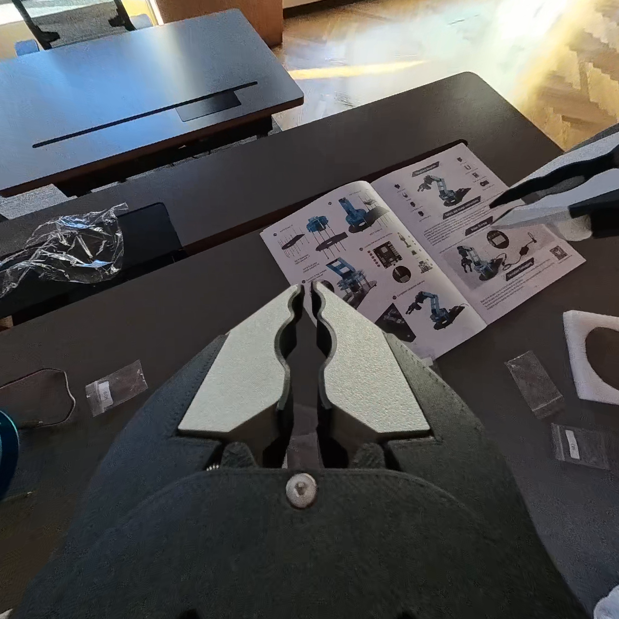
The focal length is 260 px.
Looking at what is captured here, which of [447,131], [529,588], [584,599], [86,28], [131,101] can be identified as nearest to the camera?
[529,588]

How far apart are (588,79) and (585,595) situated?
385.6 cm

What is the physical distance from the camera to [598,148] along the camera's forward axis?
233 mm

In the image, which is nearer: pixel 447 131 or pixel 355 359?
pixel 355 359

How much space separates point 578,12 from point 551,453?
15.835 ft

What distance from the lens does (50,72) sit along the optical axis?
1113 mm

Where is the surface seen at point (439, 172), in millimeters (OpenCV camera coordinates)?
(227, -238, 452)

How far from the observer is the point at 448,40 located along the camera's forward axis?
247.0 cm

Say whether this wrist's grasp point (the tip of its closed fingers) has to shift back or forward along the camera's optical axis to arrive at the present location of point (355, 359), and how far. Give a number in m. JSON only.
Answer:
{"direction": "back", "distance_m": 0.068}

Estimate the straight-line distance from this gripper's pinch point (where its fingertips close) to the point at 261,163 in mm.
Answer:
385

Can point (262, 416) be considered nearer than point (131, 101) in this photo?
Yes

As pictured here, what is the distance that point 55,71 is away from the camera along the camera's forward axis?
111.6 centimetres

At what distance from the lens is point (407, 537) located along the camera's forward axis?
44 millimetres

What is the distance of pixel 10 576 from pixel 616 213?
2.129 ft

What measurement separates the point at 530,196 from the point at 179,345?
1.949 feet

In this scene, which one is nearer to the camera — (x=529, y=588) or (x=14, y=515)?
(x=529, y=588)

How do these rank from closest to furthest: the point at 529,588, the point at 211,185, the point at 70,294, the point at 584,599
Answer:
the point at 529,588
the point at 584,599
the point at 70,294
the point at 211,185

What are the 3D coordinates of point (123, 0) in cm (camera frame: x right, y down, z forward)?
(-140.7, -233.8, 196.3)

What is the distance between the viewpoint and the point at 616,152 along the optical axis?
221mm

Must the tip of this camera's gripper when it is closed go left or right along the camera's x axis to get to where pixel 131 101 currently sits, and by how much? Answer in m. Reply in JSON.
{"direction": "left", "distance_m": 0.732}

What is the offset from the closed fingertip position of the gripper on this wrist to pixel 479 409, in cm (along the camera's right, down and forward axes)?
(21.0, 13.7, 16.6)

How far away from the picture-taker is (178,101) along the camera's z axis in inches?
42.43

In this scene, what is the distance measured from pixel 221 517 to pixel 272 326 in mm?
62

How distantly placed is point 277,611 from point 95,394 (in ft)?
1.224

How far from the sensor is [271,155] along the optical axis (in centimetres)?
45.4

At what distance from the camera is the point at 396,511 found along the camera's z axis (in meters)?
0.047

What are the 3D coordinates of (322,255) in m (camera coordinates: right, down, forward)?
(0.020, -0.079, 0.380)
